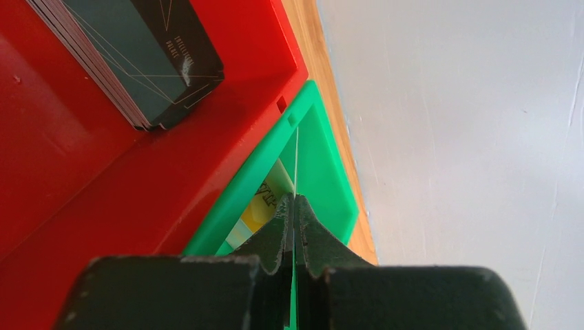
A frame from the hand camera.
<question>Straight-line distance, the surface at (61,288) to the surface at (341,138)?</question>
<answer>The estimated distance from the surface at (341,138) to the surface at (61,288) is 33.9 cm.</answer>
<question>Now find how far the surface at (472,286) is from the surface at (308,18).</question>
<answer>The straight-line distance between the surface at (308,18) and the surface at (472,286) is 33.5 cm.</answer>
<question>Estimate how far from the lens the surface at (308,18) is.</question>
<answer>The camera is separated from the surface at (308,18) by 31.8 cm.</answer>
